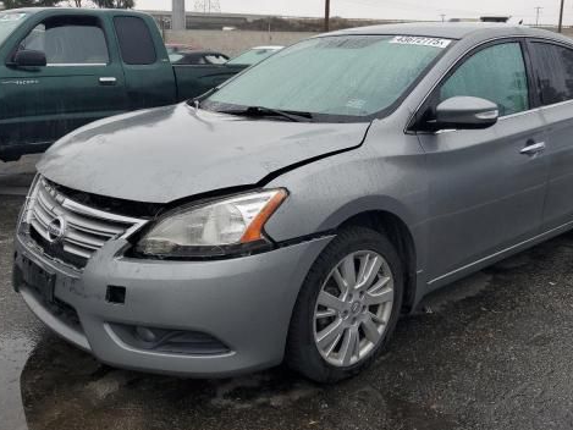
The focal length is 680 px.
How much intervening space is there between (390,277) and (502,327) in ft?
3.16

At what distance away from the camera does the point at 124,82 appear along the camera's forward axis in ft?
22.7

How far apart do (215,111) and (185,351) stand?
1570 mm

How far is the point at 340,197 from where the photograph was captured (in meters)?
2.87

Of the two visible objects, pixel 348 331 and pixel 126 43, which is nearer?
pixel 348 331

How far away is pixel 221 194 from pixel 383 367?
1242 mm

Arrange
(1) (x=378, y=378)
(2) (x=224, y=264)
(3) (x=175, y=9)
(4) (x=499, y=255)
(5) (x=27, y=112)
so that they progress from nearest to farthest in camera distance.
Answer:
(2) (x=224, y=264), (1) (x=378, y=378), (4) (x=499, y=255), (5) (x=27, y=112), (3) (x=175, y=9)

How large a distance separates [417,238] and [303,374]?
85 centimetres

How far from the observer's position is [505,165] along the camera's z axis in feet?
12.3

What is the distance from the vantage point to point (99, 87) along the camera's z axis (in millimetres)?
6799

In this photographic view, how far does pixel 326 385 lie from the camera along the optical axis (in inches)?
122

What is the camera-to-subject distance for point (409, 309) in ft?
11.4

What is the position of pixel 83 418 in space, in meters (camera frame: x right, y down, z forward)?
(-0.84, 0.84, 2.89)

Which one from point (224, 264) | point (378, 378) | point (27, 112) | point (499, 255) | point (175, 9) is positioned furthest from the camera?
point (175, 9)

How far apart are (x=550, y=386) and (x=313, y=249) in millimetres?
1323

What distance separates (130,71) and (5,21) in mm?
1239

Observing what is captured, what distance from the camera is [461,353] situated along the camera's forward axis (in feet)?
11.3

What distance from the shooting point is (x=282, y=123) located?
331 cm

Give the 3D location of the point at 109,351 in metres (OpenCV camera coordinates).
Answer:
(-0.70, 0.54, 2.77)

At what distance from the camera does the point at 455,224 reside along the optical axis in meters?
3.48

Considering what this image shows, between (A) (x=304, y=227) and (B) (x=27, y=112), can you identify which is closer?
(A) (x=304, y=227)

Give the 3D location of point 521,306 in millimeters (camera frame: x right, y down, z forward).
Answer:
(1416, 550, 4069)
